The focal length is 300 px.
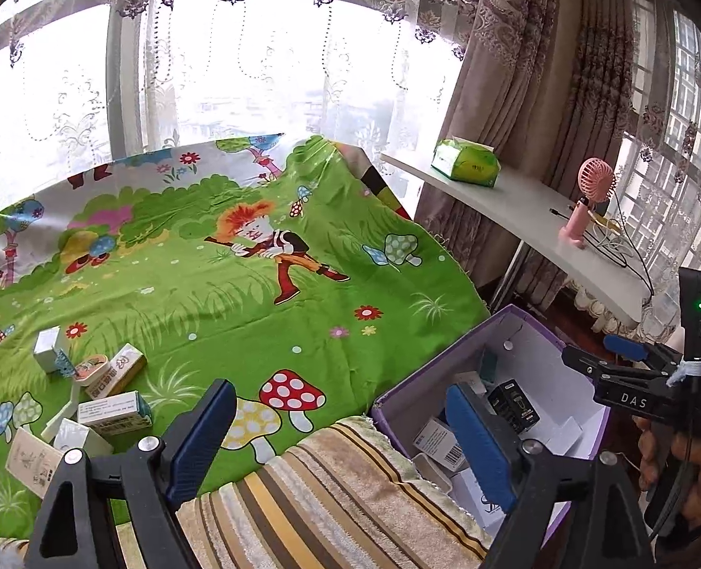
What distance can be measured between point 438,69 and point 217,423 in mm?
1018

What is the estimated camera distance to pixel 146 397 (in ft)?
0.780

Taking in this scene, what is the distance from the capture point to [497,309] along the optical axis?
89.2cm

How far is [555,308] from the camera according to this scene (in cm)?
146.0

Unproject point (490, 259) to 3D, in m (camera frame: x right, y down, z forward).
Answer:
(0.633, -0.119, 1.256)

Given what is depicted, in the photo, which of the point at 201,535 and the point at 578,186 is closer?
the point at 201,535

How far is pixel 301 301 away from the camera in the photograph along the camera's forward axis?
0.382 meters

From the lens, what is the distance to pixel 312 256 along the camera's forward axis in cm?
46.8

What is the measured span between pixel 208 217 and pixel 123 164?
0.836ft

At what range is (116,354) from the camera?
0.872ft

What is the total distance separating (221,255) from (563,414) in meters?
0.619

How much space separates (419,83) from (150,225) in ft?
2.651

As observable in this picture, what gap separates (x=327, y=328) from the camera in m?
0.351

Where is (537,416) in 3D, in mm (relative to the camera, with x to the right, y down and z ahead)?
(282, 192, 355)

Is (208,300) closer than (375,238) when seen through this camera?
Yes

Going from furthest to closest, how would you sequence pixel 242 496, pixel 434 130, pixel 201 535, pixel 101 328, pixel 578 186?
1. pixel 578 186
2. pixel 434 130
3. pixel 101 328
4. pixel 242 496
5. pixel 201 535

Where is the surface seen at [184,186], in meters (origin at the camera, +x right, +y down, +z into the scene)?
(-0.331, -0.203, 0.517)

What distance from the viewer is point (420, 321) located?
0.377 m

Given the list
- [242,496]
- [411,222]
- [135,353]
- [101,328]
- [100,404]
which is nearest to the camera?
[242,496]

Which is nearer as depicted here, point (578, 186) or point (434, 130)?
point (434, 130)

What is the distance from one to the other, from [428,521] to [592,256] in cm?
59.4

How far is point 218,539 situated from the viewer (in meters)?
0.115

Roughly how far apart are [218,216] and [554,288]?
1.495m
